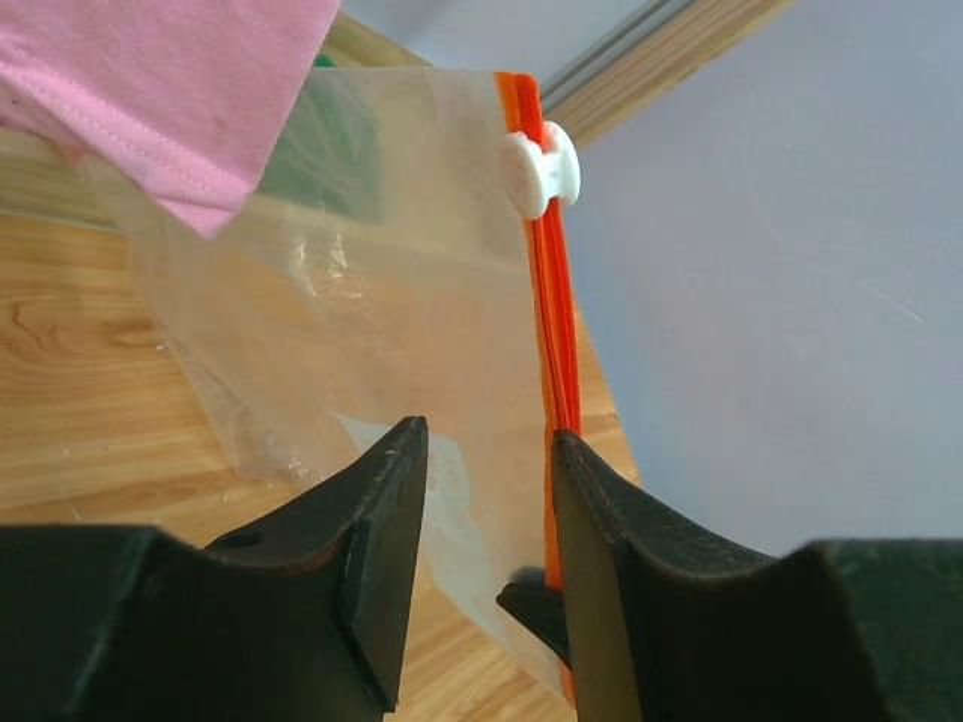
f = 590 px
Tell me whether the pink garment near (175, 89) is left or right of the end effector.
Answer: left
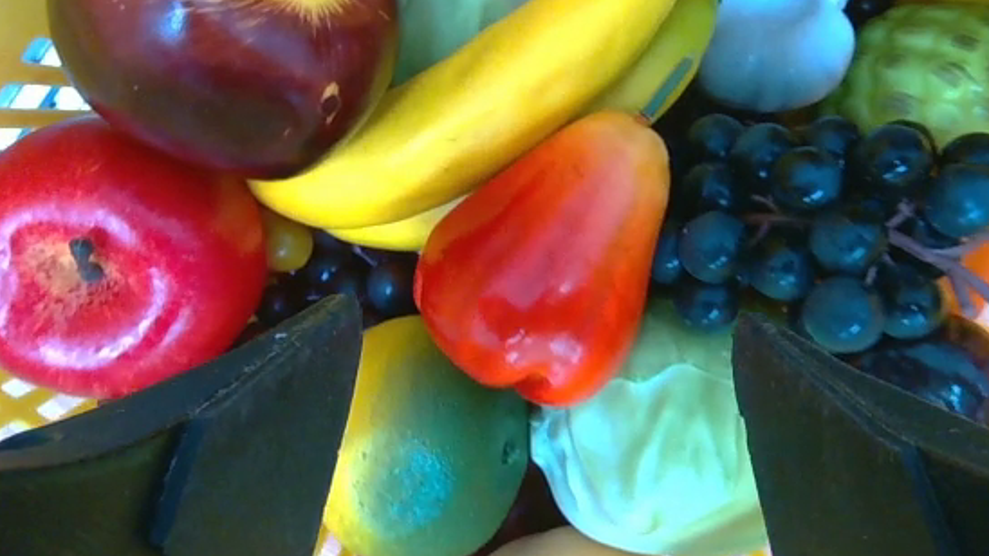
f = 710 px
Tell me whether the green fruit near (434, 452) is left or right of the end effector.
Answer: left
